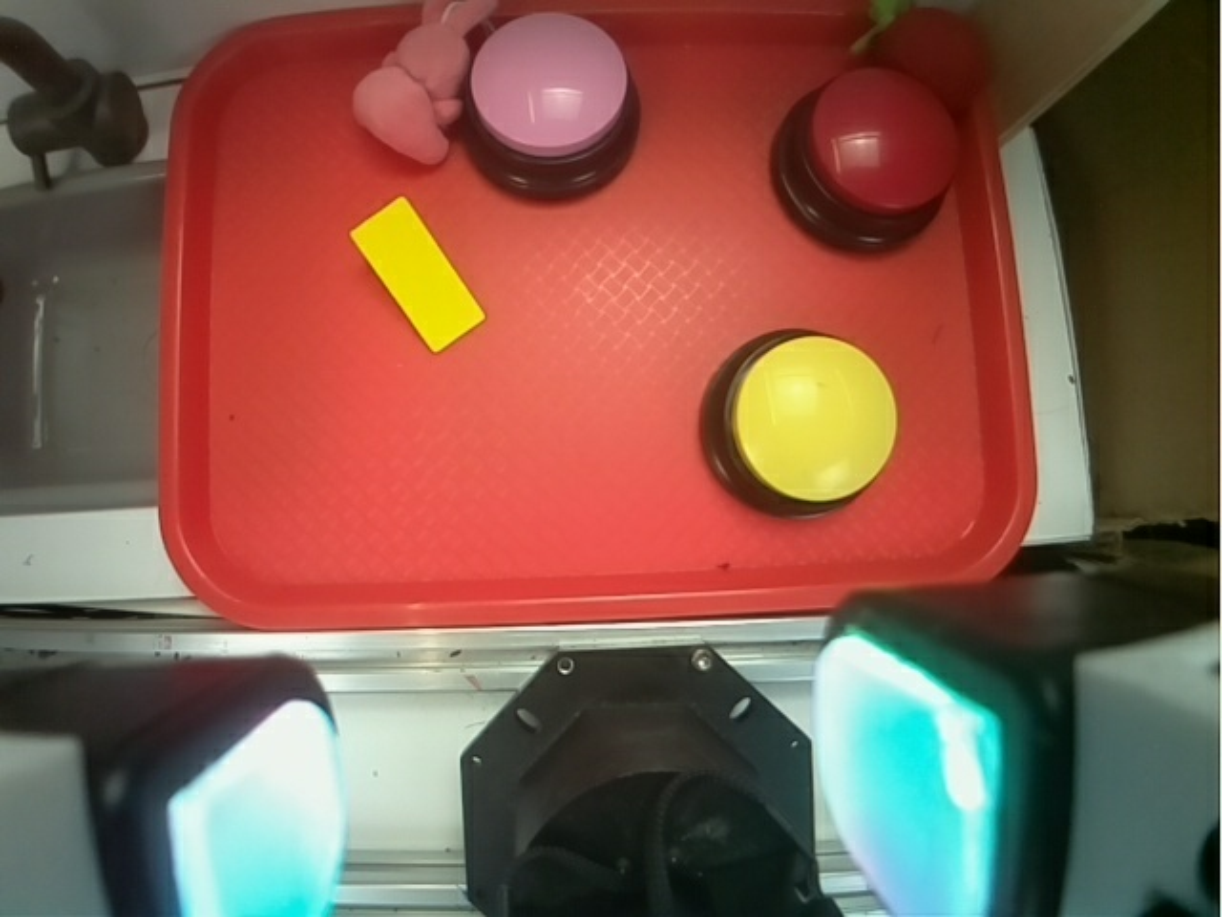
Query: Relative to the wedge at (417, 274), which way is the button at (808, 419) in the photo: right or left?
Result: right
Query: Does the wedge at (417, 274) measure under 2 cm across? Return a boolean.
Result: false
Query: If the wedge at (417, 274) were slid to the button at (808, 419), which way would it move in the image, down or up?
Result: down
